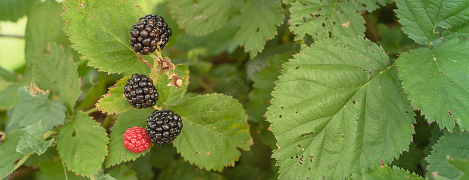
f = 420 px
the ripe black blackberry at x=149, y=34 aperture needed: 19 mm.
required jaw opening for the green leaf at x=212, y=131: 47 mm.
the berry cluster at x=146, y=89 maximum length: 70 mm.
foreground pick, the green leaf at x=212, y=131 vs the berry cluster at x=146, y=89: The berry cluster.
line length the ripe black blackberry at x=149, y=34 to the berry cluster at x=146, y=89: 28 mm.
